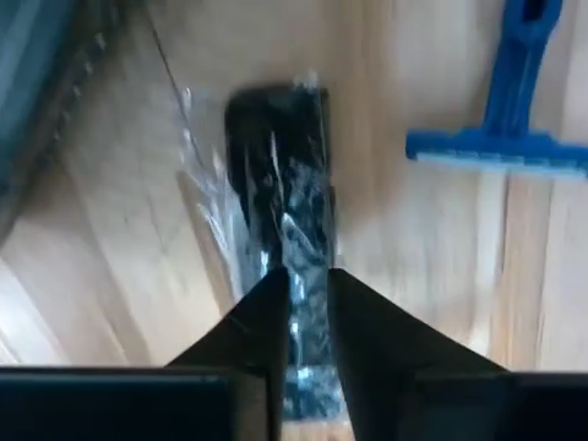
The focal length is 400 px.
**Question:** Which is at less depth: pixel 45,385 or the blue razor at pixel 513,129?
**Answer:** Pixel 45,385

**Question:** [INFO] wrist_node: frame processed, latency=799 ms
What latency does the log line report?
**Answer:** The log line reports a latency of 799 ms.

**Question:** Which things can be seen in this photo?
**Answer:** A blue razor, a dark item in clear plastic wrapping, a dark blue-green object at the left edge and the black gripper are seen over a light wooden surface.

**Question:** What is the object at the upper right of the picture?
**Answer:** A blue razor

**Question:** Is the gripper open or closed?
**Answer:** Partly open

